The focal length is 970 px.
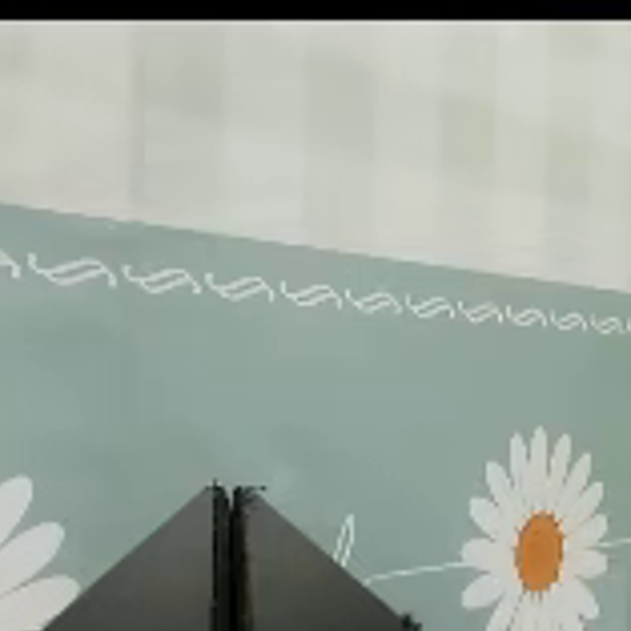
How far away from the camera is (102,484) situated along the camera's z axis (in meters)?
0.320

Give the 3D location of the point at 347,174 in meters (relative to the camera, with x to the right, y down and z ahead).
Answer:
(0.013, -0.057, 0.402)

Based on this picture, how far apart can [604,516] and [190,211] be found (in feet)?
0.976

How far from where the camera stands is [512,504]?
0.466 m

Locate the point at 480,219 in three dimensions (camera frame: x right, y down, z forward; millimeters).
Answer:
(76, -44, 457)

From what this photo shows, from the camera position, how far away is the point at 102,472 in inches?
12.59

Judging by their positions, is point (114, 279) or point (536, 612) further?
point (536, 612)

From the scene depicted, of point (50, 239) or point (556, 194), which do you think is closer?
point (50, 239)

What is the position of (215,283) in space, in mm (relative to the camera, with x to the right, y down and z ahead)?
(-37, -12, 354)

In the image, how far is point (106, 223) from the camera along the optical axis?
0.325m

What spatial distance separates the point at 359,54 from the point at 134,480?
0.200 metres

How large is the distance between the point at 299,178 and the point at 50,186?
109mm

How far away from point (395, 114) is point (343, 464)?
151 mm

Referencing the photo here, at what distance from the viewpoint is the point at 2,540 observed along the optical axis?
29.4 centimetres

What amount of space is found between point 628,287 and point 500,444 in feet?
0.445

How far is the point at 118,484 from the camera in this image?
32.4cm

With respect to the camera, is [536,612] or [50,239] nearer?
[50,239]

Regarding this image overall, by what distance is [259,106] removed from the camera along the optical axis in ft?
1.216

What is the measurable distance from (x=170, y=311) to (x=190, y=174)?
5.0cm

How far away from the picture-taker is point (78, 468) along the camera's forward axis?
31.3 cm

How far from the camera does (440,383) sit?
436 mm
